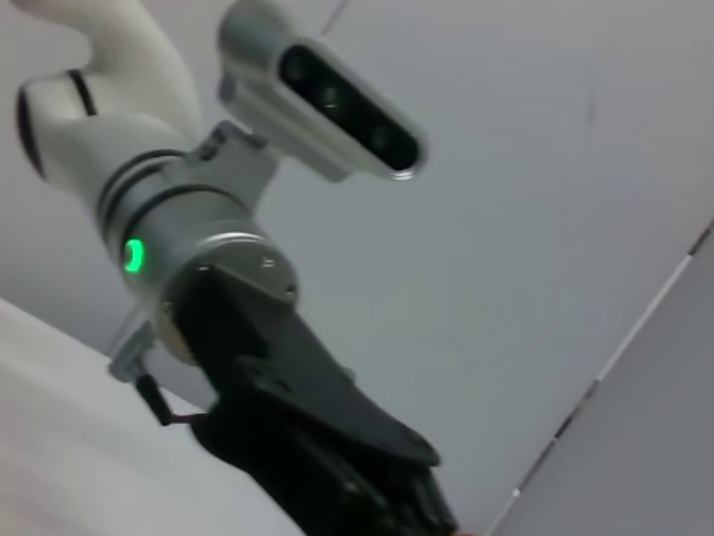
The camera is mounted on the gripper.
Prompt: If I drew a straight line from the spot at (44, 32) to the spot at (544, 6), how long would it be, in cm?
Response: 43.9 cm

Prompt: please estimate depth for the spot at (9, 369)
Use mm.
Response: 666 mm

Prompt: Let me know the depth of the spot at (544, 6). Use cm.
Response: 82.4 cm

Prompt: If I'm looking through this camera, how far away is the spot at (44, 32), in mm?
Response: 739 mm

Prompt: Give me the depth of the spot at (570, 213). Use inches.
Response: 34.7 in

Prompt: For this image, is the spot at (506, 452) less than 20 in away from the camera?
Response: no

